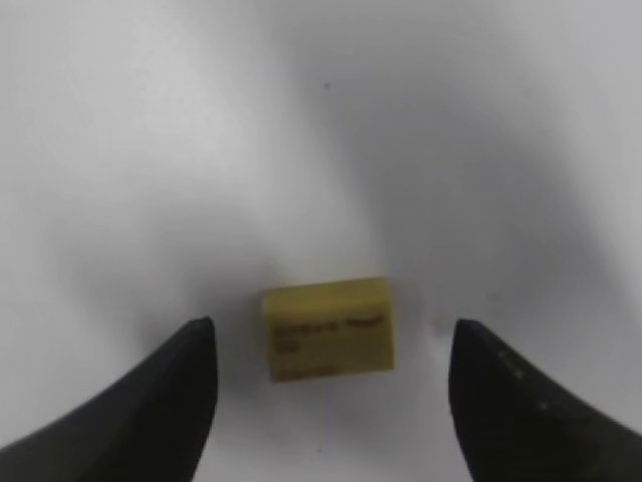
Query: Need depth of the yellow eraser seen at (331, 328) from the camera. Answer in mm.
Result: 121
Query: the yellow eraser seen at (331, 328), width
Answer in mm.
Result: 31
